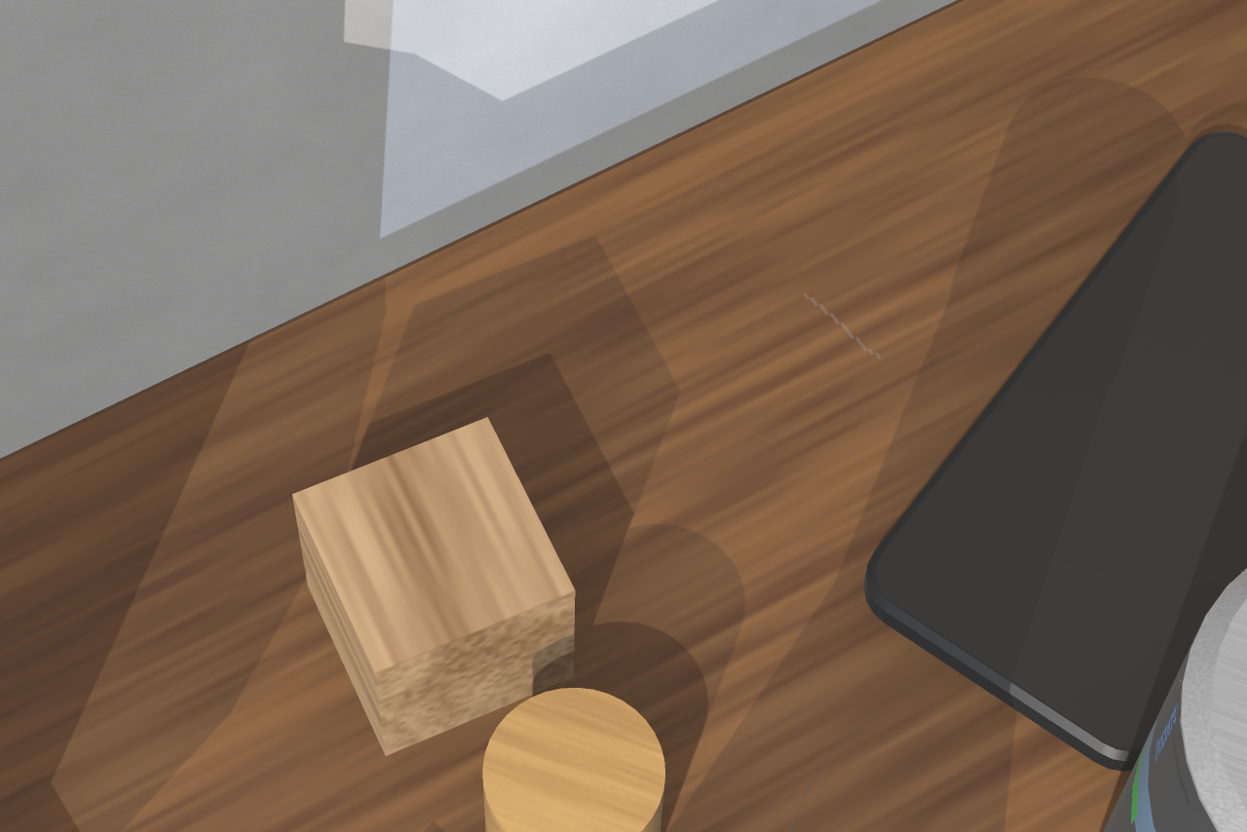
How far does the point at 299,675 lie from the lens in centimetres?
57.2

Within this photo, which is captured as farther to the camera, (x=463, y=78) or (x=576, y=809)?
(x=463, y=78)

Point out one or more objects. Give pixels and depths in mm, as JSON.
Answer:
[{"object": "phone", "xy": [1098, 482], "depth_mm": 588}]

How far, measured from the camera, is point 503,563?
540 mm

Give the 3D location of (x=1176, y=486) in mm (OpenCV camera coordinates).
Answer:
(112, 14, 588)

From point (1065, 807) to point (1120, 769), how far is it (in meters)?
0.013

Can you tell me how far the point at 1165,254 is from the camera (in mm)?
614

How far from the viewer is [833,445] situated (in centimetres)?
60.0

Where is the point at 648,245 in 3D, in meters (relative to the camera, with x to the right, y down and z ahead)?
(0.005, -0.036, 0.622)

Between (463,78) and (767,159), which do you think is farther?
(463,78)

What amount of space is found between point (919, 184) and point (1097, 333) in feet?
0.180

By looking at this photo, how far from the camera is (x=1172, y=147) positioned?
638mm

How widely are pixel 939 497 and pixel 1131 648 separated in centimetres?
4.9

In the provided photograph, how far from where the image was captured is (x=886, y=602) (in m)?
0.574

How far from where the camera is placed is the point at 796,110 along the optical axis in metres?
0.640

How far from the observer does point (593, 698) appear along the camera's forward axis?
0.537 metres

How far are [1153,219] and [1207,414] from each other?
4.8cm

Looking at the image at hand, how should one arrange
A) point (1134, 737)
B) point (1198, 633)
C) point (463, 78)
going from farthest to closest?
1. point (463, 78)
2. point (1134, 737)
3. point (1198, 633)
